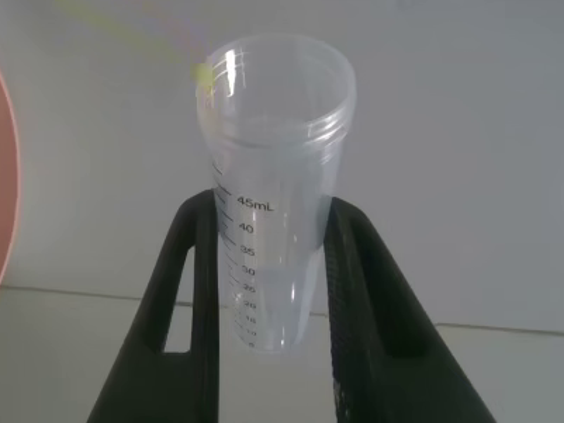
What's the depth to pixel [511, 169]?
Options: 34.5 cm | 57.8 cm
34.5 cm
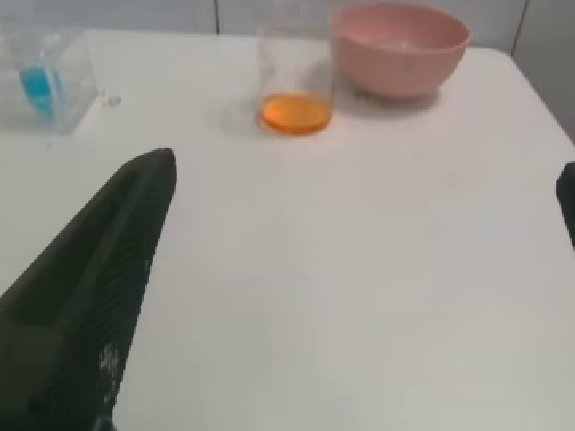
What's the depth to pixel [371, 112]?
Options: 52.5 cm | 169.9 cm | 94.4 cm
52.5 cm
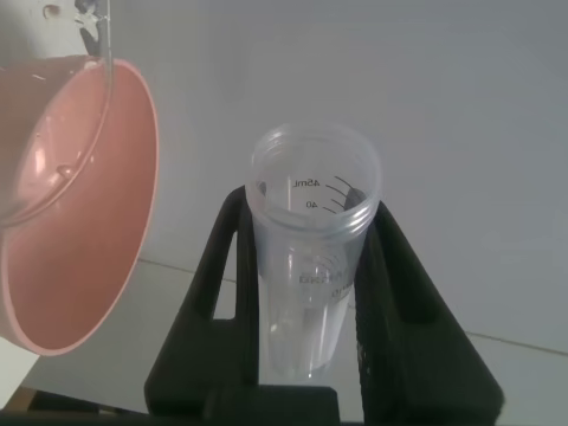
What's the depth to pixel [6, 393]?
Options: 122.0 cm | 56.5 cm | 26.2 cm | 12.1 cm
26.2 cm
